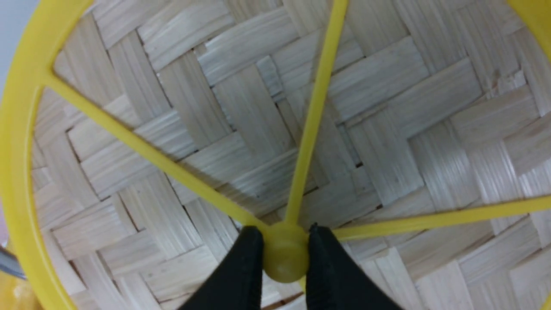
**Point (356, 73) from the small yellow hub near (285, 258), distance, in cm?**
about 5.8 cm

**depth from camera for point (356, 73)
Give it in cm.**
about 11.7 cm

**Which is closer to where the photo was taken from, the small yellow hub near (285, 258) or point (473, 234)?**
the small yellow hub near (285, 258)

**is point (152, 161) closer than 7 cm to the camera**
no

